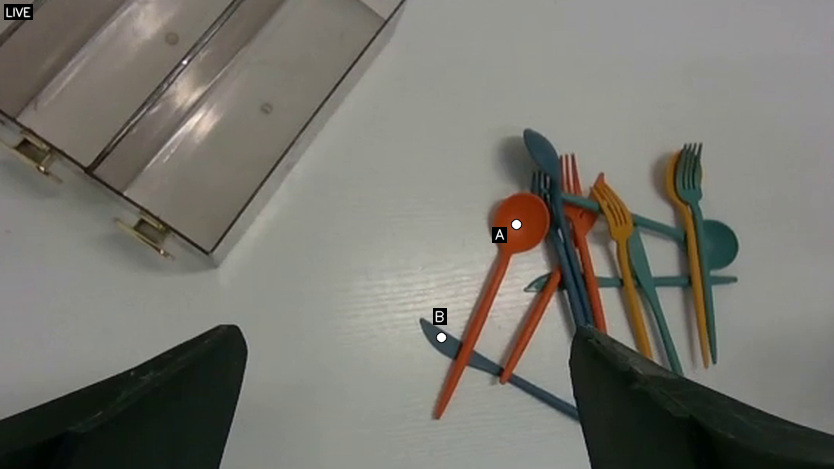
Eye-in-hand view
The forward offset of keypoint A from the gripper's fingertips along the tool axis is 21.5 cm.
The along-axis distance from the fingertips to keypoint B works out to 14.2 cm.
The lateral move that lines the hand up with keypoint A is 7.2 cm to the right.
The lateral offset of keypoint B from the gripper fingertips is 1.6 cm to the right.
